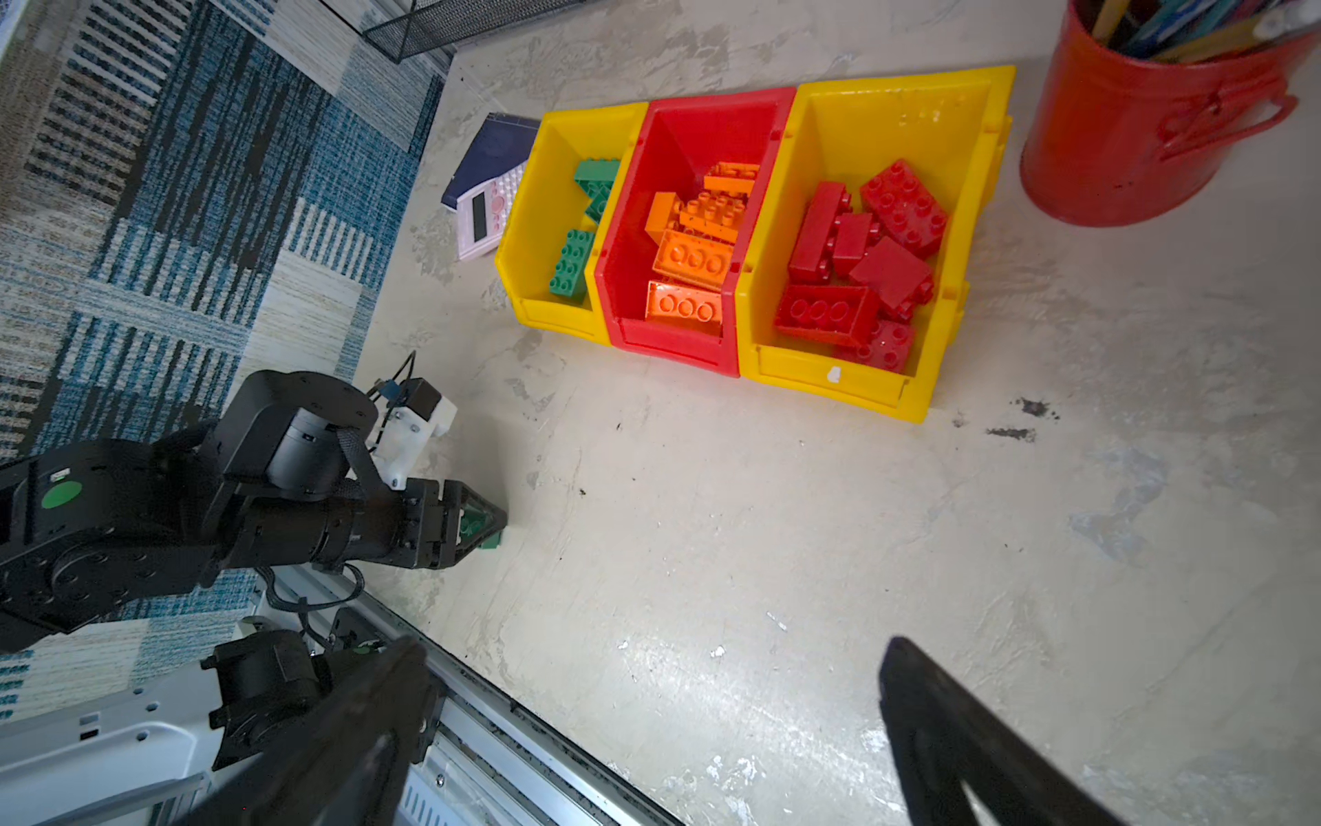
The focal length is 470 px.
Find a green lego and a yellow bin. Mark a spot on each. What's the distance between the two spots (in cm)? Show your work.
Green lego: at (566, 282), depth ≈ 44.6 cm
Yellow bin: at (938, 122), depth ≈ 28.4 cm
Difference across the image ≈ 26.3 cm
Depth difference = 44.6 − 28.4 = 16.2 cm
Distance = √(difference across the image² + depth difference²) = √(26.3² + 16.2²) = 30.9 cm
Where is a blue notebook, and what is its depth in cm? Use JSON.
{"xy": [502, 144], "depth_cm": 58.0}
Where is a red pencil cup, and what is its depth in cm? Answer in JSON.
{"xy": [1139, 124], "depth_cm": 21.3}
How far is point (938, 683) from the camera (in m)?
0.079
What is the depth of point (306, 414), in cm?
27.4
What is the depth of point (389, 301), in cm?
64.9
